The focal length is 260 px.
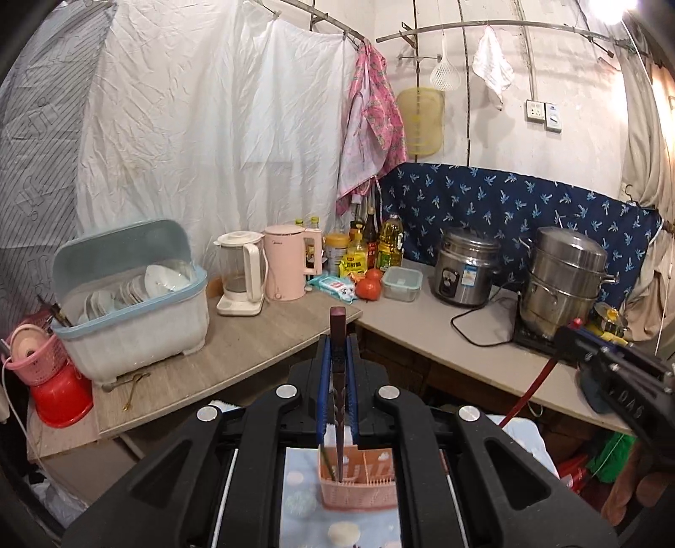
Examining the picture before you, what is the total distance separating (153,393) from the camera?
409mm

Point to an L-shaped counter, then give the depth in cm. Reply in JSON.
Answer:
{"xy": [253, 337], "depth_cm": 64.8}

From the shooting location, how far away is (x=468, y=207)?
1032 mm

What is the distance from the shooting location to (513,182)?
2.794 ft

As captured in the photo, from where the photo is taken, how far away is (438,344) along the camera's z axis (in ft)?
2.28

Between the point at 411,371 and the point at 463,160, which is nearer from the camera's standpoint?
the point at 411,371

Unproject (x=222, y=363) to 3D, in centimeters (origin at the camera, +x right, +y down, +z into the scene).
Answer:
(-26.8, 21.1, 53.8)

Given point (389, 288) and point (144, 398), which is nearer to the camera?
point (144, 398)

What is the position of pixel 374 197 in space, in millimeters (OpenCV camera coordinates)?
(189, -391, 1285)

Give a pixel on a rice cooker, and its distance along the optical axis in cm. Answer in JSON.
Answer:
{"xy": [464, 270], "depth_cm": 83.1}

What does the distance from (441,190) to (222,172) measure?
927 millimetres

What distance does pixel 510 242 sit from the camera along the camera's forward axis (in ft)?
3.09

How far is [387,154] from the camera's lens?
1.18 metres

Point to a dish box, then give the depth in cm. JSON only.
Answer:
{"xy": [131, 295], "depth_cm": 50.0}

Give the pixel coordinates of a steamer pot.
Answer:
(565,278)

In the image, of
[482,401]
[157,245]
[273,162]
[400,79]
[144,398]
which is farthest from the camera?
[400,79]

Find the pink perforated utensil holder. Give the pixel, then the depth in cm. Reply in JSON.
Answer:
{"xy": [359, 485], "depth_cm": 23.6}

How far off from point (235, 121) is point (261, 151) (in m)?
0.16

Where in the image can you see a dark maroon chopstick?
(338, 380)

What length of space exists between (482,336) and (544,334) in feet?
0.71

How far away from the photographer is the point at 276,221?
0.98 m

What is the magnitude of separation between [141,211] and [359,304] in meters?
0.77

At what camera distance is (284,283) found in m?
0.83
